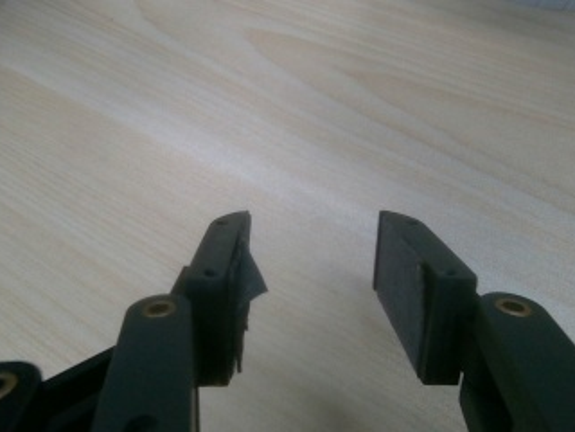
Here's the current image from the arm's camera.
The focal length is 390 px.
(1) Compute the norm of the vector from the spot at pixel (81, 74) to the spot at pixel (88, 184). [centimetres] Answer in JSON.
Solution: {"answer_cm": 5.9}
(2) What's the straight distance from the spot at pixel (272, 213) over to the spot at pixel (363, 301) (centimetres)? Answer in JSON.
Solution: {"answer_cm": 4.6}
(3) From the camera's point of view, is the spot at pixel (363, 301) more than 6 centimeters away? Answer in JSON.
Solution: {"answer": true}
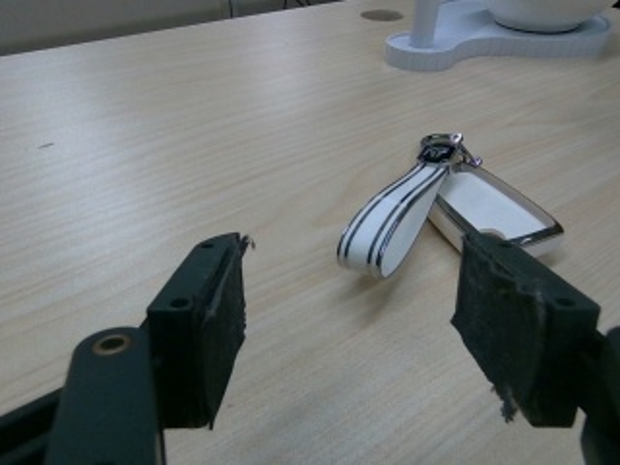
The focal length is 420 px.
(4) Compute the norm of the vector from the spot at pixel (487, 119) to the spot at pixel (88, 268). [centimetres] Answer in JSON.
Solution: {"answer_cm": 24.9}
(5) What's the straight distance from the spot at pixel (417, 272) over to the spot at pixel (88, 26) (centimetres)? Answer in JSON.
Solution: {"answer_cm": 149.9}
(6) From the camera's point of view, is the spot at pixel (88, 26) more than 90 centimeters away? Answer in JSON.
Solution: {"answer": true}
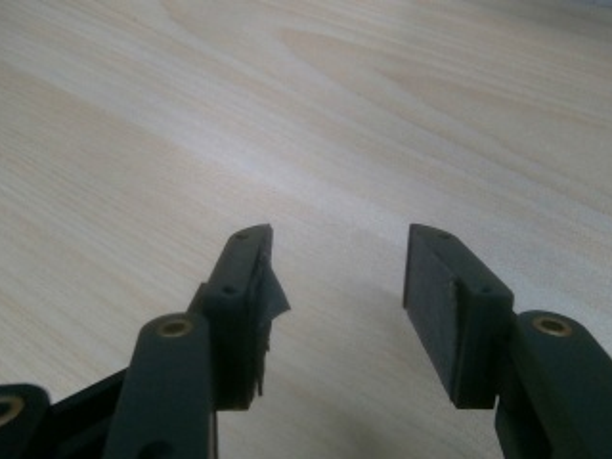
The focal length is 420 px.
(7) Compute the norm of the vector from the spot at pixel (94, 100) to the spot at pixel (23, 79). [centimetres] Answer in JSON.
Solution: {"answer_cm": 4.2}
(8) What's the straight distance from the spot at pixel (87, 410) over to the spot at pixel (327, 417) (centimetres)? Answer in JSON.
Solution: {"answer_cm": 8.1}
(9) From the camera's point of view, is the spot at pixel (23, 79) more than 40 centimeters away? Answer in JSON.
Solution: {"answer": false}
